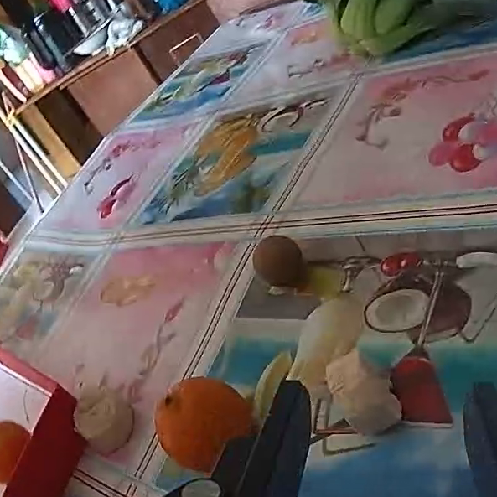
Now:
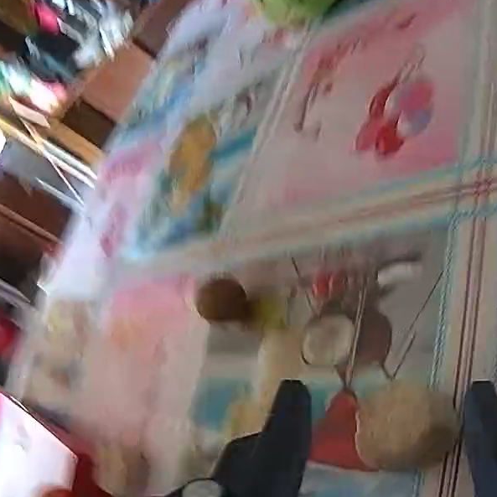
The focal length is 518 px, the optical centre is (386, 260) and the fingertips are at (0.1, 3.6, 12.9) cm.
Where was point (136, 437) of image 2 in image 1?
[128, 389]
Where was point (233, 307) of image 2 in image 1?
[284, 274]
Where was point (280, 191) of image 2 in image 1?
[340, 186]
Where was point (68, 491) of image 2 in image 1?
[31, 433]
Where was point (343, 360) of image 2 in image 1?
[415, 326]
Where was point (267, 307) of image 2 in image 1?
[325, 277]
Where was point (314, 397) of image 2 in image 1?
[382, 357]
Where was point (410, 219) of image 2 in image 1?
[490, 220]
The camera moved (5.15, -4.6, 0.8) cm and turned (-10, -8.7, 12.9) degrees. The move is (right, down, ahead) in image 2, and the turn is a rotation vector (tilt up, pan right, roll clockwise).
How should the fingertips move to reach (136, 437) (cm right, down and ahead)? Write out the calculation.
Match in image 1: (128, 389)
Lens distortion: too large to triangulate
Depth by eye ~ 22.7 cm
Right of the camera ~ -12.6 cm
Down from the camera ~ 8.8 cm
From the fingertips = (right, down, depth) - fingertips = (-12.6, 8.8, 22.7) - (0.1, 3.6, 12.9) = (-12.7, 5.2, 9.8) cm
If I closed now, would that point be between the fingertips? no
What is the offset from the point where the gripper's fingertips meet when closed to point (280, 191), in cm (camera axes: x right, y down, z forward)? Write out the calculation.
Match in image 1: (340, 186)
Lens distortion: small
Corrected for the turn = (340, 186) rotated by (10, 8.7, -12.9) degrees = (392, 95)
Parallax in x = 392 - 280 = 112 px
Pixels from centre = 392 - 386 = 6 px
Depth = (focal length * move right - pixels from centre * move ahead) / parallax = (518 * 5.15 - 6 * 0.8) / 112 = (2667.7 - 4.8) / 112 = 2662.9 / 112 = 23.8 cm
Right of the camera ~ -5.0 cm
Down from the camera ~ -3.3 cm
From the fingertips = (right, down, depth) - fingertips = (-5.0, -3.3, 23.8) - (0.1, 3.6, 12.9) = (-5.1, -6.9, 10.9) cm
If I closed now, would that point be between the fingertips? no
